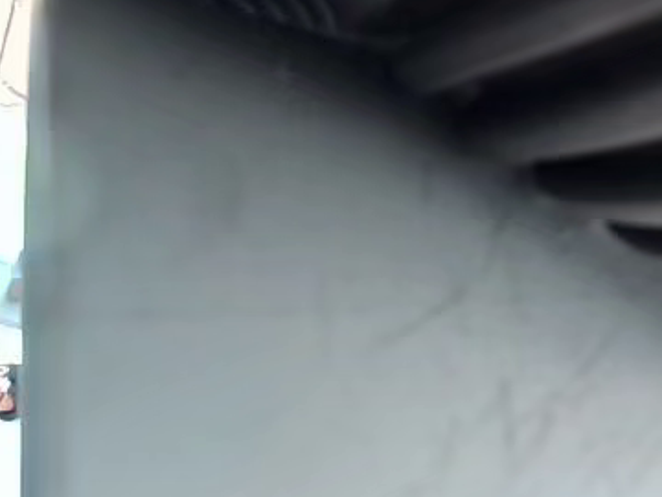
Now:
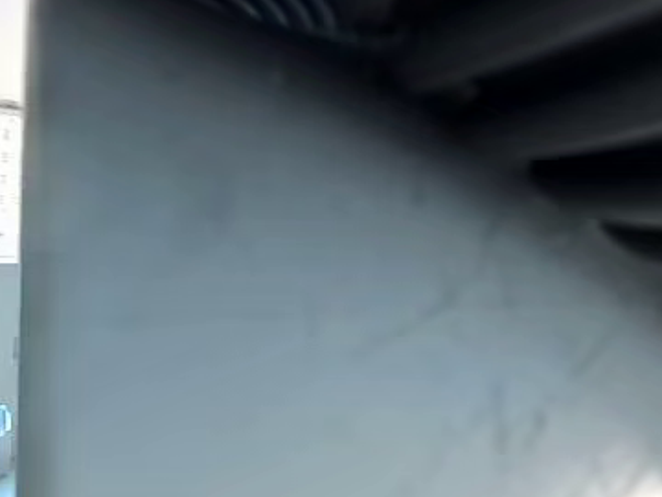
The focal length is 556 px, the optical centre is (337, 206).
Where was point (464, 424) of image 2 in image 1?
moved
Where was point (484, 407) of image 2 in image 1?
moved
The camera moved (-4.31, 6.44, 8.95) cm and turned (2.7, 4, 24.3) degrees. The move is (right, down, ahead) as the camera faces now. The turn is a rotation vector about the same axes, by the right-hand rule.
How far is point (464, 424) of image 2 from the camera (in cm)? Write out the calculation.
Match in image 1: it moved, so can't triangulate
Estimated depth ≈ 6.0 cm
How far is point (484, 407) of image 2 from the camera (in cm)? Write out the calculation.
Match in image 1: it moved, so can't triangulate
Estimated depth ≈ 6.2 cm
